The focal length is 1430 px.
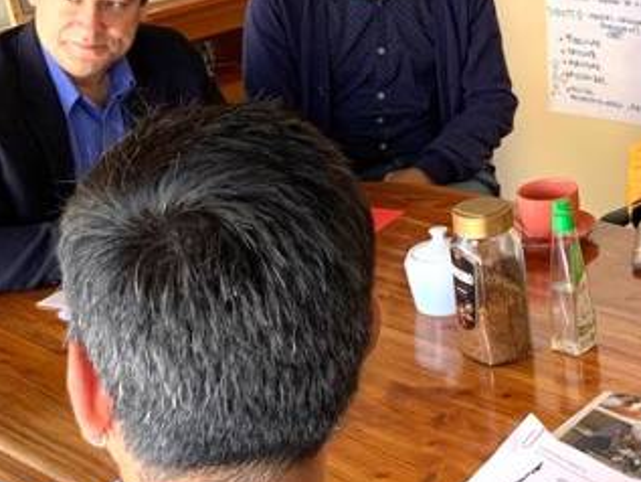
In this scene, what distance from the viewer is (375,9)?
2.99 m

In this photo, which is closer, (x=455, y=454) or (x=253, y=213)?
(x=253, y=213)

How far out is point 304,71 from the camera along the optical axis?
9.91 ft

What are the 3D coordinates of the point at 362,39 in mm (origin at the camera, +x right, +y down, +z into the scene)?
(90, -422, 3011)

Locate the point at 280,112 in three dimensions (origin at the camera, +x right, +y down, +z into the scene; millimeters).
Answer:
(-28, -90, 1011)

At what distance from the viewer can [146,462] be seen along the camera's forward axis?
94cm

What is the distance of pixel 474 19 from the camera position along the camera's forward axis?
3.01 metres

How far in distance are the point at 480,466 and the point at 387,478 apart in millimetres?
99

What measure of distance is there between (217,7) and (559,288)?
1908mm

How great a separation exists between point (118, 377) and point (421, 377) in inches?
32.7

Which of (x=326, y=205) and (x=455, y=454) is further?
(x=455, y=454)

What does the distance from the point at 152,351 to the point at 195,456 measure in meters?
0.08

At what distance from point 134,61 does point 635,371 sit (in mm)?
1244

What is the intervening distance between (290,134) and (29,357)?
1084 mm

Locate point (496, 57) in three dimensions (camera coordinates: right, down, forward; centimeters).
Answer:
(37, -39, 303)

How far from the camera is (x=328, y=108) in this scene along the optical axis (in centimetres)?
307

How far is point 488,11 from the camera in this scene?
302cm

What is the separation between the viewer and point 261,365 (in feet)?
3.00

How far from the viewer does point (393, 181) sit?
2641 millimetres

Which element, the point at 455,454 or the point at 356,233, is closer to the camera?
the point at 356,233

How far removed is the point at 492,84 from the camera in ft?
9.95
